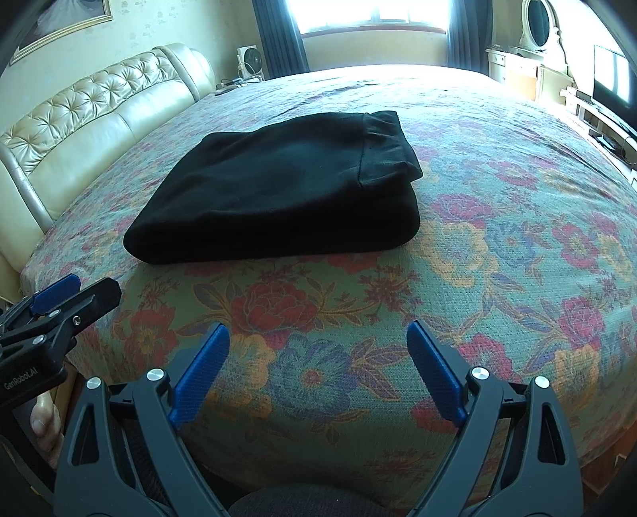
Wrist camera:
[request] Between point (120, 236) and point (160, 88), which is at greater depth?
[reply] Point (160, 88), it's more distant.
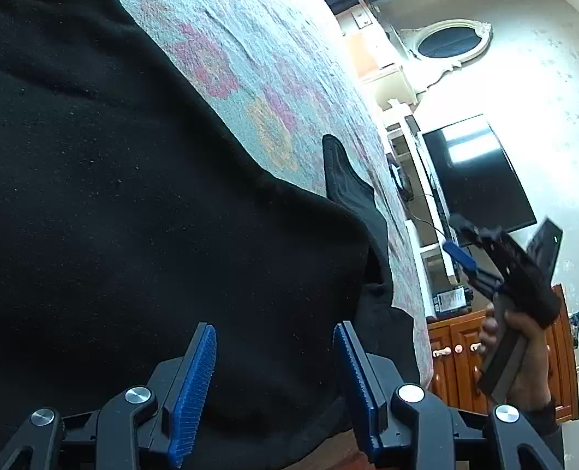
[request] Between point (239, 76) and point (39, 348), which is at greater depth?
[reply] Point (239, 76), it's more distant.
